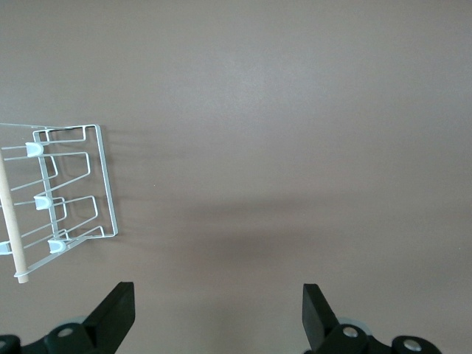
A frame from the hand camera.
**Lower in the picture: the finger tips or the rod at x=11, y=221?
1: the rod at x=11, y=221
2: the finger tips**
2

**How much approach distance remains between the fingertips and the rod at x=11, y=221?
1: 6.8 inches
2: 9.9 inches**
2

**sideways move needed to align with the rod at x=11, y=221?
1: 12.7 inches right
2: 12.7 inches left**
2

